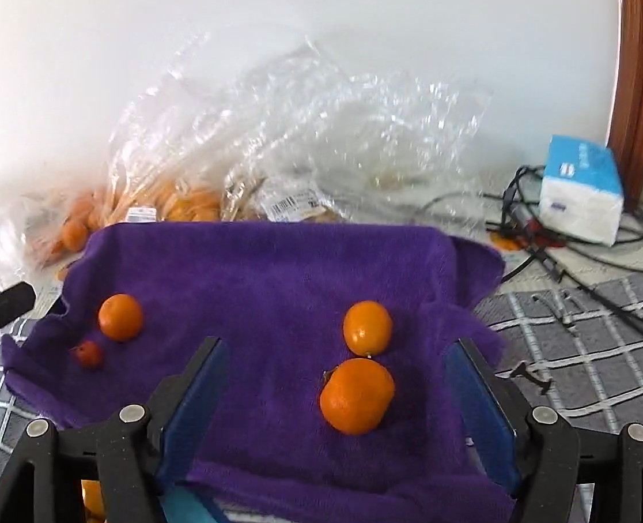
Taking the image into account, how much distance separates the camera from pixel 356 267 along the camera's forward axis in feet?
0.924

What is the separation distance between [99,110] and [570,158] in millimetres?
578

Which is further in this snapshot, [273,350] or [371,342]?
[273,350]

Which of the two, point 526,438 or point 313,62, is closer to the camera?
point 526,438

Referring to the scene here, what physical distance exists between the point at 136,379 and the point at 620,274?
416 millimetres

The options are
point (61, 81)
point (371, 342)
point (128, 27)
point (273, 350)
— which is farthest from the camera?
point (61, 81)

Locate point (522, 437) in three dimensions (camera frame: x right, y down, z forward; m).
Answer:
(0.044, 0.039, 0.062)

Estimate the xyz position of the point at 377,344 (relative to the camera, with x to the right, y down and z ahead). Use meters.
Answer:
(0.034, 0.051, 0.213)

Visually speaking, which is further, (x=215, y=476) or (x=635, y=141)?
(x=635, y=141)

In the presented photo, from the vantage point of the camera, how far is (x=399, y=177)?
35.0 cm

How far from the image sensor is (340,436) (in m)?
0.185

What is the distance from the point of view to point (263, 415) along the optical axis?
0.201 metres

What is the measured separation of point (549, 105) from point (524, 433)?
0.449 meters

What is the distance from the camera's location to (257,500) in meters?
0.143

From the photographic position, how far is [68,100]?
0.367 meters

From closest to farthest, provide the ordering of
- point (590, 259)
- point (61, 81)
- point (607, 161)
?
point (590, 259)
point (607, 161)
point (61, 81)

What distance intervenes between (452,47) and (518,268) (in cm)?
25.6

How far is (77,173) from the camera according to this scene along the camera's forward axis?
1.428 ft

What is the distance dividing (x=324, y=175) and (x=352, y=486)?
0.259 m

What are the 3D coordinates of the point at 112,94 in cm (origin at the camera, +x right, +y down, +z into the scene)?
(-27.6, -21.3, 36.8)

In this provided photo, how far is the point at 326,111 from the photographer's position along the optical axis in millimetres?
323

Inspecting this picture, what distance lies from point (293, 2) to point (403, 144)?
0.654 ft

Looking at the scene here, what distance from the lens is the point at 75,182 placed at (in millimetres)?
437
